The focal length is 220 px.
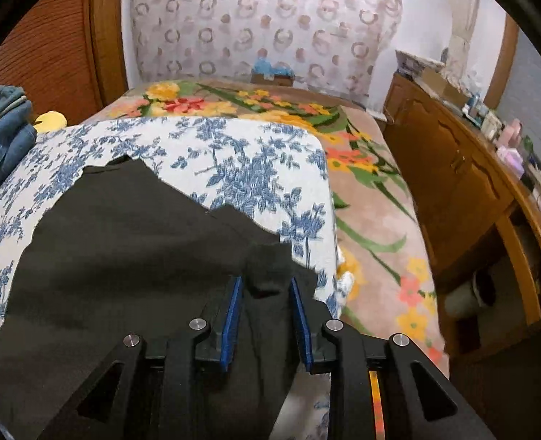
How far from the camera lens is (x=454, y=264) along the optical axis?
0.825m

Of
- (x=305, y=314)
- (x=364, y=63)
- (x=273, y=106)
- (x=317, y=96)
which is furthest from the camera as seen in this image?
(x=364, y=63)

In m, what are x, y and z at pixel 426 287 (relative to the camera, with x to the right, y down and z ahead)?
(0.399, 0.167, 0.454)

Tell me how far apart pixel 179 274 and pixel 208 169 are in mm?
102

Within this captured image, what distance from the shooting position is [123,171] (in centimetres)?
14.8

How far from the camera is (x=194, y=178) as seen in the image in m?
0.173

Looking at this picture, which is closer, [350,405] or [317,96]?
[350,405]

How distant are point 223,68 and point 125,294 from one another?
202.4 cm

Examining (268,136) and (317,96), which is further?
(317,96)

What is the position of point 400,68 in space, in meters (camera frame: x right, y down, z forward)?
(1.116, -1.304, 1.366)

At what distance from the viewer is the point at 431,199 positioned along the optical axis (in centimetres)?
106.9

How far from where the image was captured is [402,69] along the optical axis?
133.5 centimetres

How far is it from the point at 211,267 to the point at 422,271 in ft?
1.888

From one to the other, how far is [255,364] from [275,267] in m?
0.051

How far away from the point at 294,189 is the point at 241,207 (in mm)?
47

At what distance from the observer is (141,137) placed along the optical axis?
0.674 ft

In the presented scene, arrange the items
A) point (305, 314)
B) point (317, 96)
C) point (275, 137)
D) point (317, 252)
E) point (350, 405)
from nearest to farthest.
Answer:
point (350, 405)
point (305, 314)
point (317, 252)
point (275, 137)
point (317, 96)

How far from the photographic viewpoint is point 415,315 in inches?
15.86

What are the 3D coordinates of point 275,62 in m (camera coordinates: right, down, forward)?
(0.051, -1.294, 1.522)

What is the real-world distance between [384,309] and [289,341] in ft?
1.342

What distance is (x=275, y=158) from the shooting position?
20.1 cm

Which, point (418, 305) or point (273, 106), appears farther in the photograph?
point (273, 106)

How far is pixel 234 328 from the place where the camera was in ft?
0.267
